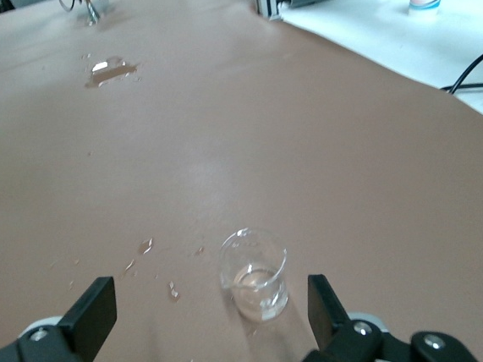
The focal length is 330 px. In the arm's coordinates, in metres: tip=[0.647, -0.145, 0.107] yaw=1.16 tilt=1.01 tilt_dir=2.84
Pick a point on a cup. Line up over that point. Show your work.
Cup: pixel (252, 255)
Spot straight below the gripper: below the picture
Offset right in the picture ≈ 0.008 m
Offset up in the picture ≈ 0.092 m
Picture right, in the arm's axes = (cos(yaw), sin(yaw)) = (cos(1.16), sin(1.16)) = (0.399, 0.917)
Picture up, in the arm's axes = (-sin(yaw), cos(yaw)) = (-0.917, 0.399)
Move = offset right × picture right + offset up × picture up = 0.008 × (0.399, 0.917) + 0.092 × (-0.917, 0.399) = (-0.081, 0.044) m
Target = tip + move = (0.647, -0.145) + (-0.081, 0.044) = (0.566, -0.101) m
Distance to move = √((-0.081)² + 0.044²) = 0.092 m
Already lined up (within 0.02 m)? 0.092 ≥ 0.02, so no
